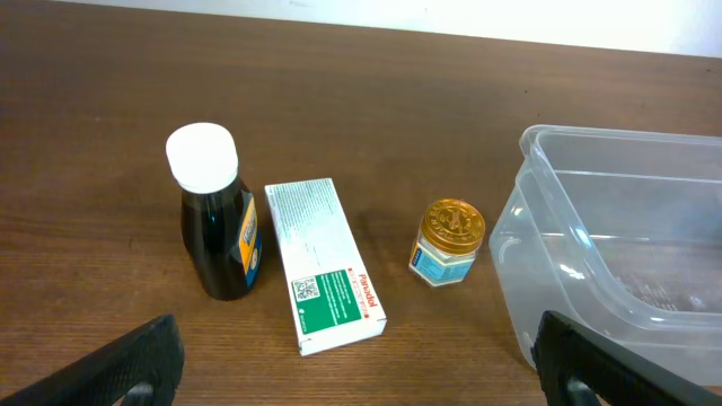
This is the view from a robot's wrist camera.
Q: After releasing the small gold-lidded jar at (x=449, y=237), which way in the camera image should the wrist move to get to the white cap at (x=201, y=153), left or right?
1. left
2. right
A: 1
Q: Counting objects from the left edge of the photo, would the white cap at (x=201, y=153) be counted before the small gold-lidded jar at (x=449, y=237)?
1. yes
2. no
A: 1
Q: Working up from the photo's lower edge, would the white cap at (x=201, y=153) be met sooner than the small gold-lidded jar at (x=449, y=237)?
1. yes
2. no
A: 2
